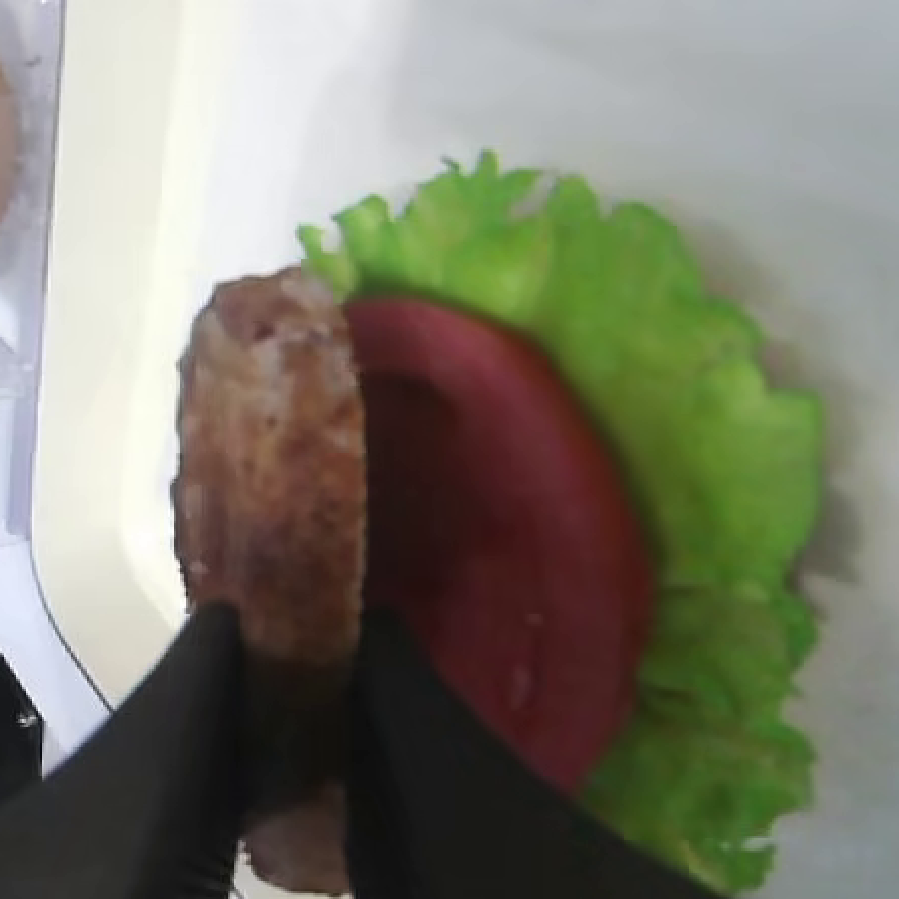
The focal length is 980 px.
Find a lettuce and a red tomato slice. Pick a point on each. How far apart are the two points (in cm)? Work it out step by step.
Lettuce: at (716, 449), depth ≈ 11.3 cm
Red tomato slice: at (506, 536), depth ≈ 13.1 cm
Gap in the image plane ≈ 2.3 cm
Depth gap = 13.1 − 11.3 = 1.8 cm
Total distance = √(gap in the image plane² + depth gap²) = √(2.3² + 1.8²) = 2.9 cm
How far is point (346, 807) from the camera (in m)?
0.108
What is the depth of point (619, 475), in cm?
12.3
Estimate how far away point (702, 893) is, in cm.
6.2
